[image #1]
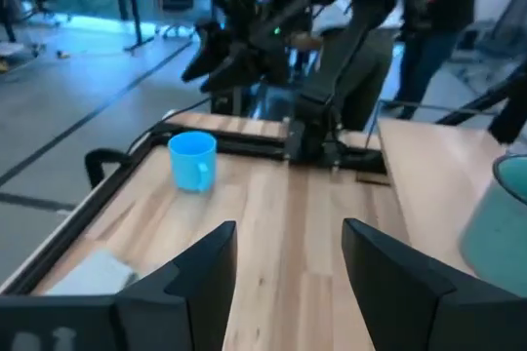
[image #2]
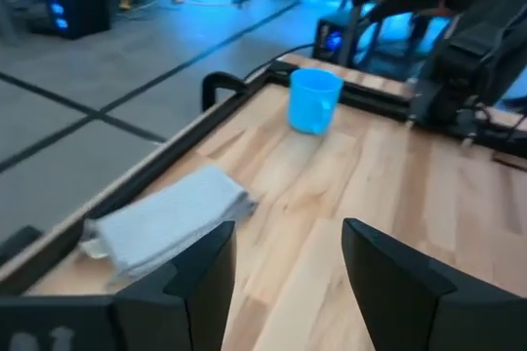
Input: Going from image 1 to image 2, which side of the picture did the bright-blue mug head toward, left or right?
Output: Right.
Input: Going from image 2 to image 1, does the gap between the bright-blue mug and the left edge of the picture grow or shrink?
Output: Shrink.
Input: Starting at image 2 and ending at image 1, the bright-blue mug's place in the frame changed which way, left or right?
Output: Left.
